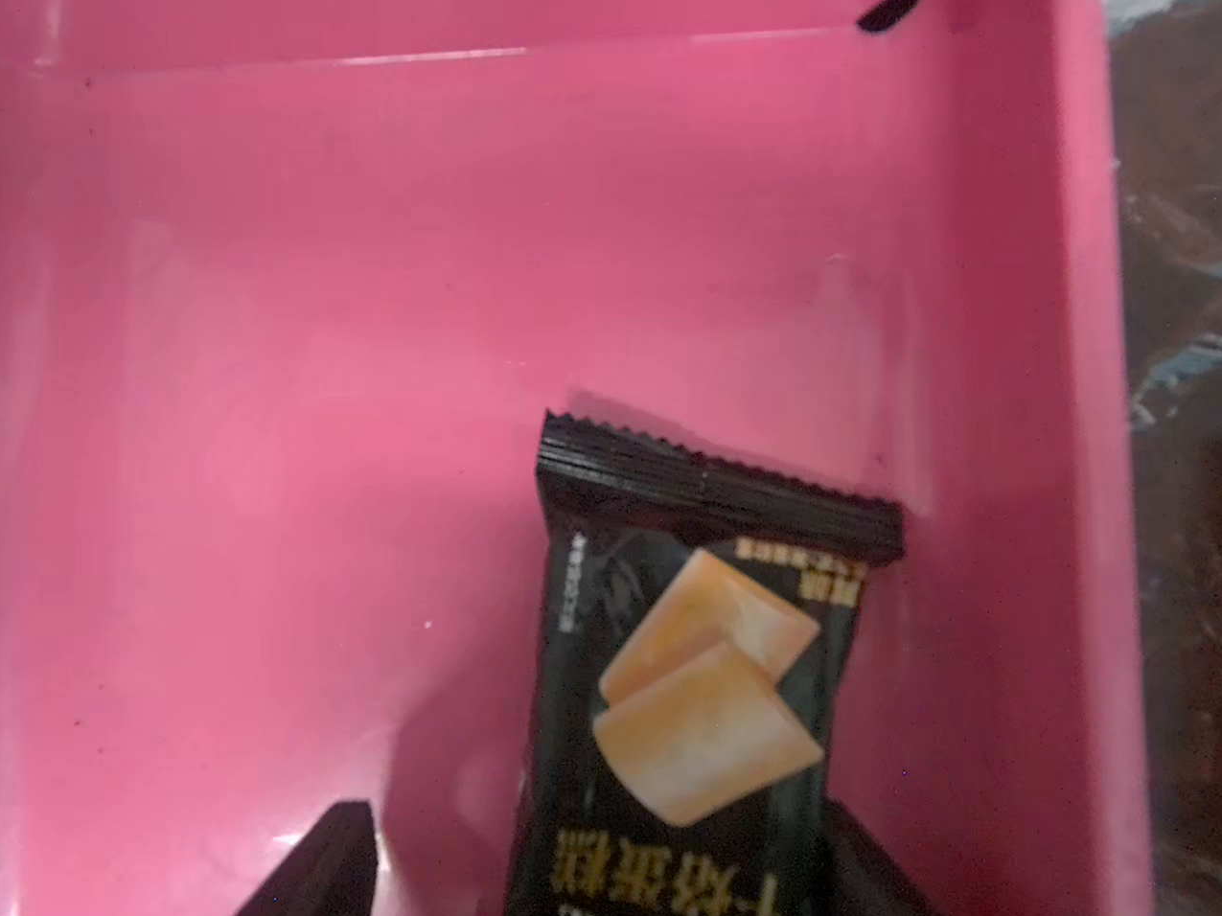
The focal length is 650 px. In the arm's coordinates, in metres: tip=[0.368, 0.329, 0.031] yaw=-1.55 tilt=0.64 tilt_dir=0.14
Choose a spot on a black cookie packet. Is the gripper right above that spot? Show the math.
Black cookie packet: pixel (692, 697)
Where the gripper would land: (582, 835)
Error right in the picture ≈ 0.014 m
Error up in the picture ≈ 0.021 m
Picture right, in the arm's axes = (cos(yaw), sin(yaw)) = (cos(-1.55), sin(-1.55)) = (0.021, -1.000)
Picture up, in the arm's axes = (-sin(yaw), cos(yaw)) = (1.000, 0.021)
Move = error right * picture right + error up * picture up = 0.014 * (0.021, -1.000) + 0.021 * (1.000, 0.021) = (0.021, -0.014) m
Target = tip + move = (0.368, 0.329) + (0.021, -0.014) = (0.389, 0.315) m
Distance to move = sqrt(0.021^2 + (-0.014)^2) = 0.025 m
Lined up (within 0.02 m)? 0.025 >= 0.02, so no
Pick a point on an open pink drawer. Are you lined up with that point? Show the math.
Open pink drawer: pixel (174, 400)
Where the gripper would land: (582, 835)
Error right in the picture ≈ -0.072 m
Error up in the picture ≈ 0.063 m
Picture right, in the arm's axes = (cos(yaw), sin(yaw)) = (cos(-1.55), sin(-1.55)) = (0.021, -1.000)
Picture up, in the arm's axes = (-sin(yaw), cos(yaw)) = (1.000, 0.021)
Move = error right * picture right + error up * picture up = -0.072 * (0.021, -1.000) + 0.063 * (1.000, 0.021) = (0.061, 0.073) m
Target = tip + move = (0.368, 0.329) + (0.061, 0.073) = (0.429, 0.402) m
Distance to move = sqrt(0.061^2 + 0.073^2) = 0.095 m
Lined up (within 0.02 m)? 0.095 >= 0.02, so no
